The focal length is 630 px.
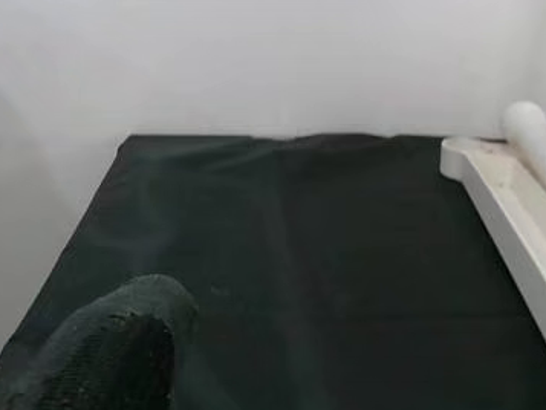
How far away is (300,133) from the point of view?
0.740m

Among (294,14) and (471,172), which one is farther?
(294,14)

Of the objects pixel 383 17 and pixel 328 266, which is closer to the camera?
pixel 328 266

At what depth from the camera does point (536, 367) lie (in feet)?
1.203

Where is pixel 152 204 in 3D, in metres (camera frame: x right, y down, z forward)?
(-0.109, 0.000, 0.589)

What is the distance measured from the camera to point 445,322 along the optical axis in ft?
1.363

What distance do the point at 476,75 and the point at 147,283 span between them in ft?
2.250

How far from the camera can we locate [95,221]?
55.7cm

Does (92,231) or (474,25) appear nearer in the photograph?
(92,231)

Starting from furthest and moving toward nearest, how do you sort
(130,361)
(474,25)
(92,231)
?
(474,25) > (92,231) > (130,361)

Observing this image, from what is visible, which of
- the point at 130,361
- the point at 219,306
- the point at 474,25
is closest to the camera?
the point at 130,361

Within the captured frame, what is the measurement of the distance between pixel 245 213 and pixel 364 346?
21.3 cm

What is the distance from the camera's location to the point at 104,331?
0.263ft

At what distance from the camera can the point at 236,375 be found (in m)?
0.365

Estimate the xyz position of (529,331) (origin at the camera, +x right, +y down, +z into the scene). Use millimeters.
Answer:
(173, 85, 401)

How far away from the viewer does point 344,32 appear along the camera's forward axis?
2.288 ft

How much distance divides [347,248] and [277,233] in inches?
2.49

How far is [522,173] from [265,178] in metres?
0.251

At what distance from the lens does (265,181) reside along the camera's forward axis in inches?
24.92

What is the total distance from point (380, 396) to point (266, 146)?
16.10 inches

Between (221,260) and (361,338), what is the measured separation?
14.1 centimetres

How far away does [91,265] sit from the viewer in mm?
488

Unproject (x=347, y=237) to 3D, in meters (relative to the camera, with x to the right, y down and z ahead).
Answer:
(0.064, 0.028, 0.530)
